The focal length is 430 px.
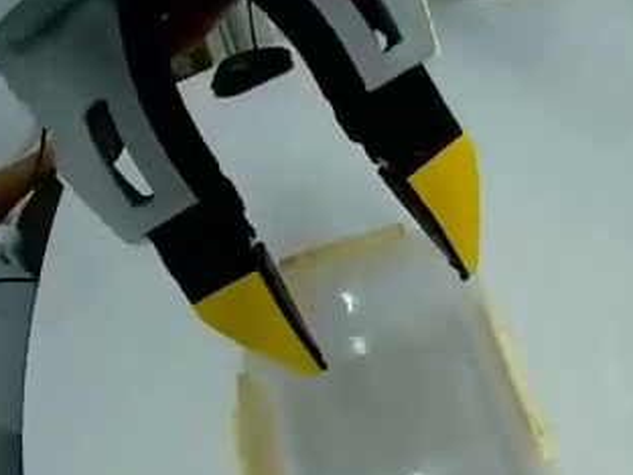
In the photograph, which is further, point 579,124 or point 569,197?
point 579,124

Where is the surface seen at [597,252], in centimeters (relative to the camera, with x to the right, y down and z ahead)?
(18.4, 0.4, 24.0)

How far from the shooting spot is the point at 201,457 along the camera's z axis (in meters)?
0.23

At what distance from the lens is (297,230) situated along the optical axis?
0.32m

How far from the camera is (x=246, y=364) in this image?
25.8cm

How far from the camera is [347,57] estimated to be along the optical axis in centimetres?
9.5

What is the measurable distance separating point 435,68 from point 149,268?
0.34m

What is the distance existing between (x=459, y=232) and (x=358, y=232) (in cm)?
18.0

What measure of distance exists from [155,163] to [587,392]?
0.752ft

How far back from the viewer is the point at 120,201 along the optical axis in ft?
0.33

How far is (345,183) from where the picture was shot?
0.34 m

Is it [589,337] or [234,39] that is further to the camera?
[234,39]

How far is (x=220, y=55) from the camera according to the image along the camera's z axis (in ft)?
6.30

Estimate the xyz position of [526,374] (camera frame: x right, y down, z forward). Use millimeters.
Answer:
(114, 74, 205)

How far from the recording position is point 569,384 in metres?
0.19

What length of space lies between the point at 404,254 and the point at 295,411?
0.402 feet

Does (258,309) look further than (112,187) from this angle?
Yes

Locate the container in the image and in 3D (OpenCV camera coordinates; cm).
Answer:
(386, 435), at (3.5, 10.4, 20.7)
